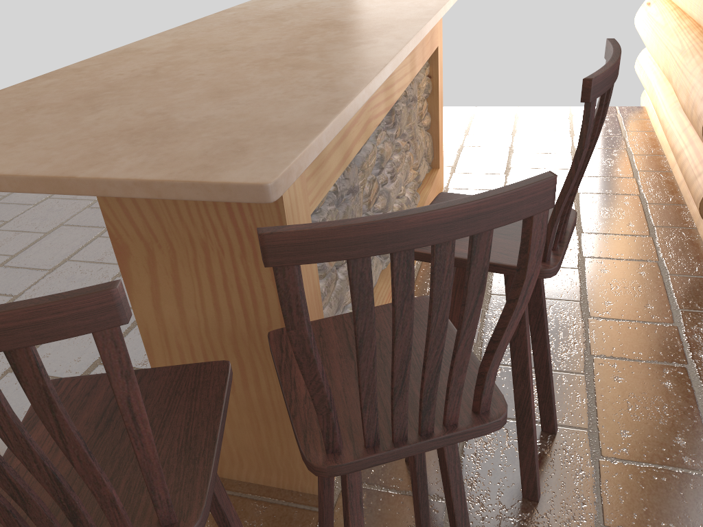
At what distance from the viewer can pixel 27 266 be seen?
3.59 meters

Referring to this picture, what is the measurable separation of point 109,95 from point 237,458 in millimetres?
1201

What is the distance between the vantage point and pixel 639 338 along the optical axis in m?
2.56

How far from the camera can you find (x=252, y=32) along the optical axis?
8.10ft

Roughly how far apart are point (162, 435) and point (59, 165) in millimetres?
573

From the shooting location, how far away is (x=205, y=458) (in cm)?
105

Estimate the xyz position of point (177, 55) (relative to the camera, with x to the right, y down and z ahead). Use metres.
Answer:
(-0.62, -0.74, 2.17)

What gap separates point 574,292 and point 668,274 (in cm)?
49

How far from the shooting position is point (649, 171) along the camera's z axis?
13.2 feet

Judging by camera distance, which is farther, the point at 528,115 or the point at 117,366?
the point at 528,115

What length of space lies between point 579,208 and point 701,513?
7.02 feet

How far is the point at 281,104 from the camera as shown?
4.85ft

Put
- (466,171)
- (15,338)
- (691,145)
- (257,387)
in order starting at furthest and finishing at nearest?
(466,171), (691,145), (257,387), (15,338)

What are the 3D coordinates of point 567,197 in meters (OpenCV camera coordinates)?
(0.50, -0.15, 1.40)

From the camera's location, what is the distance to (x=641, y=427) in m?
2.13

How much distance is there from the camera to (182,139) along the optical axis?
130 cm

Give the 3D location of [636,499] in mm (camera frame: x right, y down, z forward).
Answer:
(883, 731, 1888)

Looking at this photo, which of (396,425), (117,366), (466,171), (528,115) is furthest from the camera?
(528,115)

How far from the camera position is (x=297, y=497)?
6.57ft

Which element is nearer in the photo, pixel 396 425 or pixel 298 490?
pixel 396 425

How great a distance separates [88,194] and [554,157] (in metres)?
3.82

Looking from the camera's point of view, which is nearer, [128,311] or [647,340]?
[128,311]

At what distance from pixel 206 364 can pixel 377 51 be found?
118 centimetres
